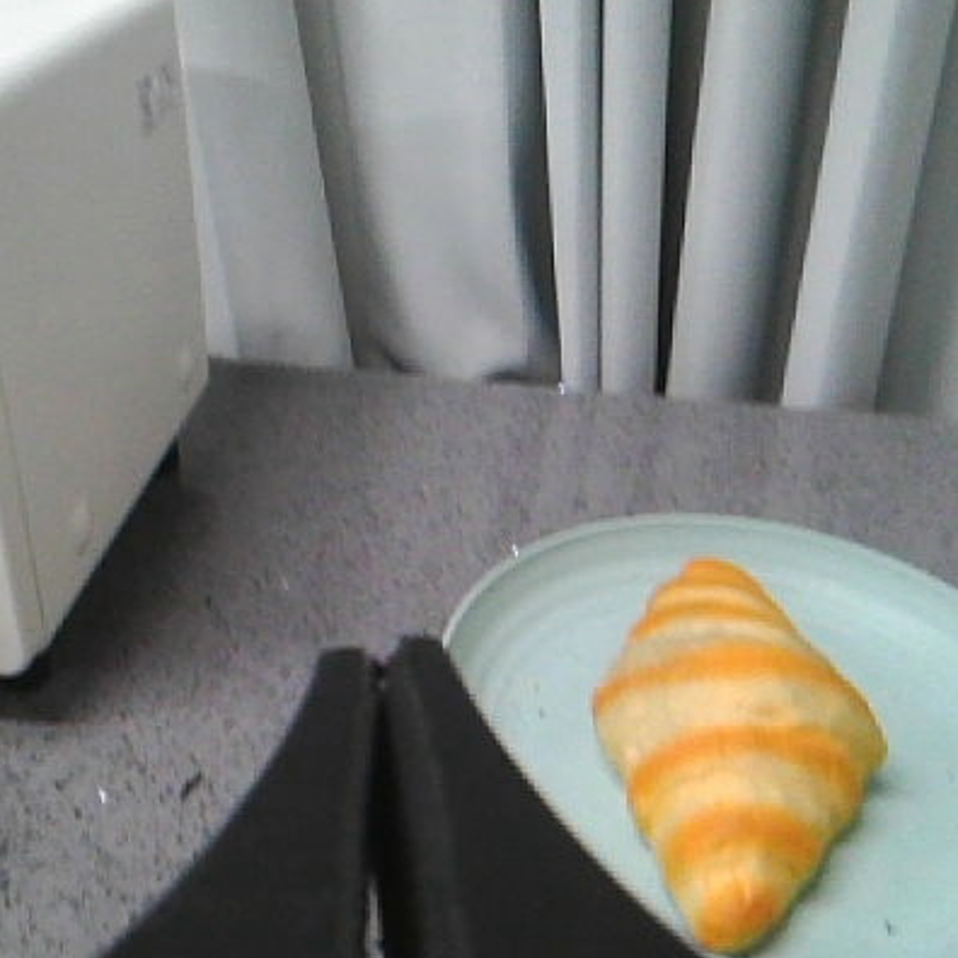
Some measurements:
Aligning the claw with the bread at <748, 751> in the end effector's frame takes 10.1 cm to the right and 13.4 cm down.
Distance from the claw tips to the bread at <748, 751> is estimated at 24.4 cm.
